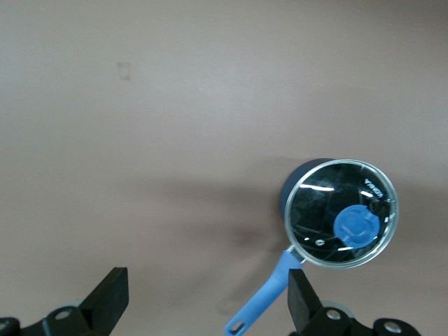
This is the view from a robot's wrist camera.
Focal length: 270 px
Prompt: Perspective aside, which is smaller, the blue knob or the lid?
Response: blue knob

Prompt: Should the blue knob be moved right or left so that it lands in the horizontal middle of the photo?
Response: left

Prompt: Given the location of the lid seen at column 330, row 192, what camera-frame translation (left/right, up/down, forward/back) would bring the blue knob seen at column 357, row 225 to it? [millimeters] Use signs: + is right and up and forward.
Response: [-21, 42, 39]

